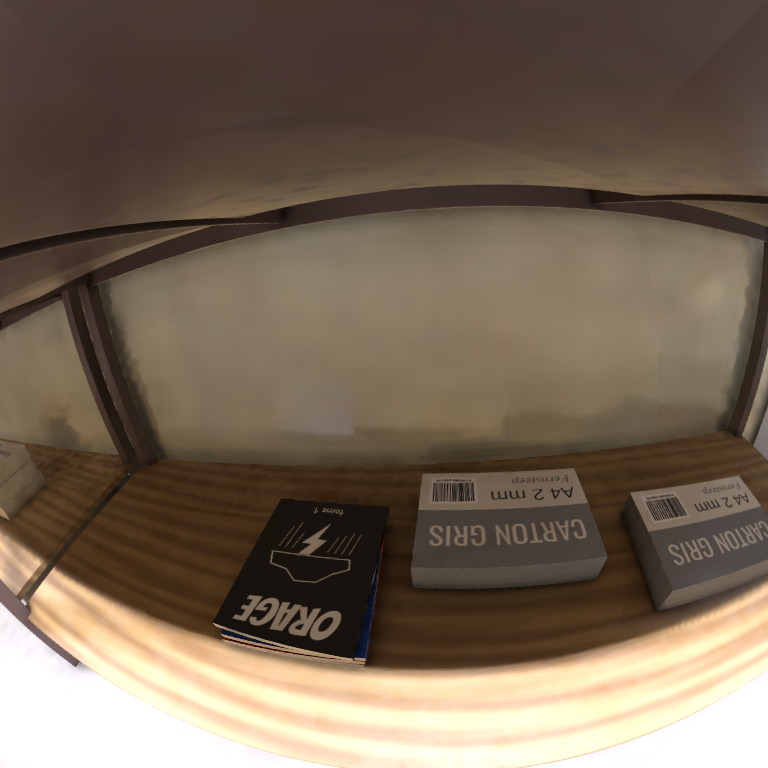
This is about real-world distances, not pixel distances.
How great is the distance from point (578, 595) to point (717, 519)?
0.300 meters

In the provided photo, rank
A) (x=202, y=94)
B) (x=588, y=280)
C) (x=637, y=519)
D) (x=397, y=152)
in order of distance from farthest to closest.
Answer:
(x=588, y=280)
(x=637, y=519)
(x=397, y=152)
(x=202, y=94)

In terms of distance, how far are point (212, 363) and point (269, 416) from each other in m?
0.187

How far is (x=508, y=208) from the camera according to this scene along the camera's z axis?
55.5 cm

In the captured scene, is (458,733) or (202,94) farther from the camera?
(458,733)

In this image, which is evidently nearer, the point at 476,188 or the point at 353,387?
the point at 476,188

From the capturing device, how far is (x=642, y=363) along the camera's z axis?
2.110 ft

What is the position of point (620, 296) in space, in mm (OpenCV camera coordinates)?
(489, -181, 591)

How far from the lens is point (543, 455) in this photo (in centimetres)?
76.9

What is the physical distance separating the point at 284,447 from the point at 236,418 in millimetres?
141

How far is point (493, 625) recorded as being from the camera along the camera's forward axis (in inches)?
15.68

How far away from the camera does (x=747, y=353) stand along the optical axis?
0.580 metres

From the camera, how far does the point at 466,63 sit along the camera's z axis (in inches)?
2.65

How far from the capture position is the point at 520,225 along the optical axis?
56.5cm

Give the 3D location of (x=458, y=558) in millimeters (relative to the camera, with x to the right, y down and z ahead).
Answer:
(109, 256, 460)

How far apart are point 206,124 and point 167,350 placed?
821 mm

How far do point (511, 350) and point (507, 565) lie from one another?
1.355ft

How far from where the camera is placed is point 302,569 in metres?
0.479

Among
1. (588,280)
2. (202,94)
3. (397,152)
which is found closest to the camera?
(202,94)

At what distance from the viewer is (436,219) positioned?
22.83 inches

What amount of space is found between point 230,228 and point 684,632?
1.017m

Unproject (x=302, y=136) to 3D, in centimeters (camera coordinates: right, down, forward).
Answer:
(-3.6, -11.1, 12.6)

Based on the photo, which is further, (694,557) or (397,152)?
(694,557)
